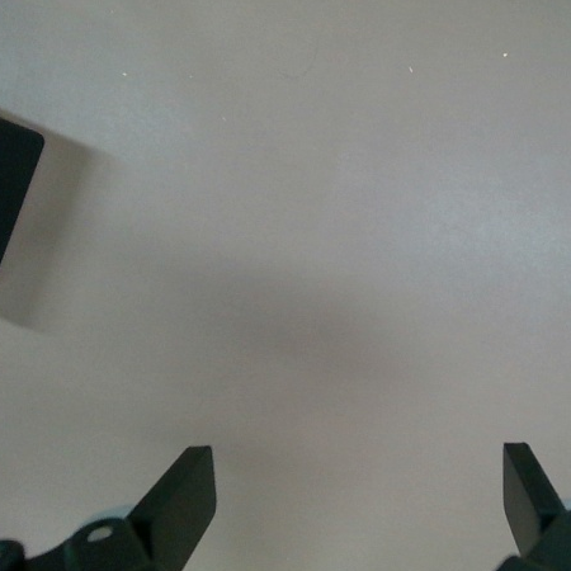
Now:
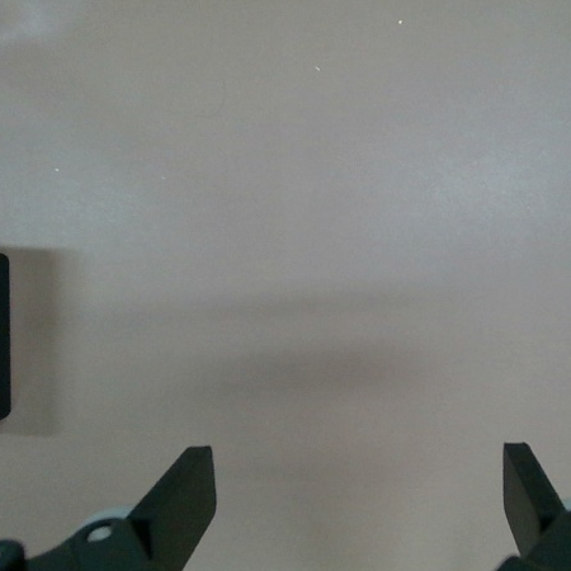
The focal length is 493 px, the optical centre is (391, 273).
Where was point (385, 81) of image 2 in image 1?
[470, 105]
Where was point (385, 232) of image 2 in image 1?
[418, 248]
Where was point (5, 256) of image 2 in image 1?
[42, 138]
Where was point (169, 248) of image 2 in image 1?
[205, 187]
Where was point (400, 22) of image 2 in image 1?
[505, 54]
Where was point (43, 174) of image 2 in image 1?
[110, 73]
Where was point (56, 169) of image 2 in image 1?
[124, 72]
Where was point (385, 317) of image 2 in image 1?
[388, 329]
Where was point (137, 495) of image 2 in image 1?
[85, 414]
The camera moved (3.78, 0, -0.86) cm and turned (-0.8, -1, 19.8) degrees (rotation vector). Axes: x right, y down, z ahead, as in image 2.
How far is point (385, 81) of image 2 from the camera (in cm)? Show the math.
In image 1: (470, 105)
Lens distortion: small
Without the rotation = (470, 105) rotated by (0.8, 1, -19.8) degrees = (416, 79)
Disparity in x = 416 - 385 = 31 px
Pixels from centre = 416 - 391 = 25 px
Depth = (focal length * move right - pixels from centre * move ahead) / disparity = (493 * 3.78 - 25 * (-0.86)) / 31 = (1863.54 - (-21.5)) / 31 = 1885.04 / 31 = 60.8 cm
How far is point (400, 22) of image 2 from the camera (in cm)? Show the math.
In image 1: (505, 54)
Lens distortion: small
Without the rotation = (505, 54) rotated by (0.8, 1, -19.8) degrees = (432, 18)
Disparity in x = 432 - 400 = 32 px
Pixels from centre = 432 - 391 = 41 px
Depth = (focal length * move right - pixels from centre * move ahead) / disparity = (493 * 3.78 - 41 * (-0.86)) / 32 = (1863.54 - (-35.26)) / 32 = 1898.8 / 32 = 59.3 cm
